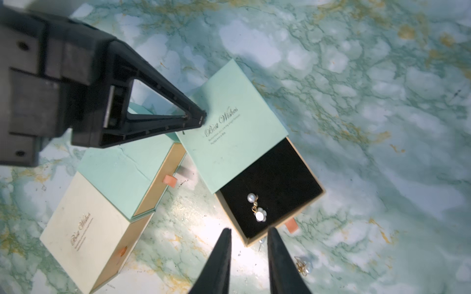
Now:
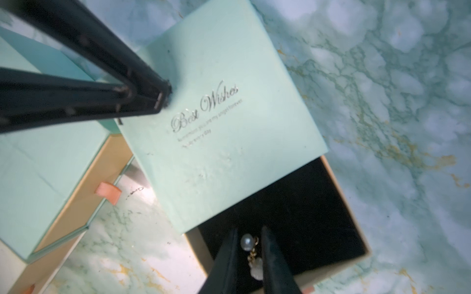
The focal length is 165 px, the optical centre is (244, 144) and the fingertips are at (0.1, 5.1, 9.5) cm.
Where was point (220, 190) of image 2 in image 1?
[233, 164]
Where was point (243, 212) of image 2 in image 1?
[247, 180]
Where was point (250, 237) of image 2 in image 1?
[253, 194]
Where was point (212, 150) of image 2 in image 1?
[226, 143]
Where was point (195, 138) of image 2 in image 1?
[217, 137]
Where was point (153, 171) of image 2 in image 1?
[197, 159]
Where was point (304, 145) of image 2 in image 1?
[274, 133]
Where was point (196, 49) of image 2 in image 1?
[215, 93]
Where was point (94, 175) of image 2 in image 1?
[164, 168]
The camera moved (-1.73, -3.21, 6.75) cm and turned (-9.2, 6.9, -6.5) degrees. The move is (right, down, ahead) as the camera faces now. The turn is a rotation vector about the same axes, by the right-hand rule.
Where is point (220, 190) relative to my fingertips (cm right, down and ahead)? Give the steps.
In image 1: (233, 164)
Lens distortion: small
Corrected for the turn = (233, 164) rotated by (9.2, -6.9, 6.5) degrees = (212, 135)
Shift in y = 135 - 190 = -55 px
Pixels from centre = 135 - 144 = -9 px
Depth = (focal length * move down - pixels from centre * move ahead) / shift = (165 * (-3.21) - (-9) * 6.75) / (-55) = (-529.65 - (-60.75)) / (-55) = -468.9 / (-55) = 8.5 cm
Right of the camera = (x - centre x) * depth / focal length = (220 - 244) * 8.5 / 165 = -1.2 cm
Down from the camera = (y - centre y) * depth / focal length = (190 - 144) * 8.5 / 165 = 2.4 cm
From the fingertips = (right, down, depth) - fingertips = (-1.2, 2.4, 8.5) - (0.1, 5.1, 9.5) = (-1.3, -2.7, -1.0) cm
Would the fingertips close on that exact spot? no
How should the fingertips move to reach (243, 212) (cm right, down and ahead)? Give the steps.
In image 1: (247, 180)
Lens distortion: small
Corrected for the turn = (247, 180) rotated by (9.2, -6.9, 6.5) degrees = (225, 152)
Shift in y = 152 - 212 = -60 px
Pixels from centre = 152 - 144 = 8 px
Depth = (focal length * move down - pixels from centre * move ahead) / shift = (165 * (-3.21) - 8 * 6.75) / (-60) = (-529.65 - 54) / (-60) = -583.65 / (-60) = 9.7 cm
Right of the camera: about -0.1 cm
Down from the camera: about 3.8 cm
From the fingertips = (right, down, depth) - fingertips = (-0.1, 3.8, 9.7) - (0.1, 5.1, 9.5) = (-0.2, -1.3, 0.2) cm
Would the fingertips close on that exact spot? maybe
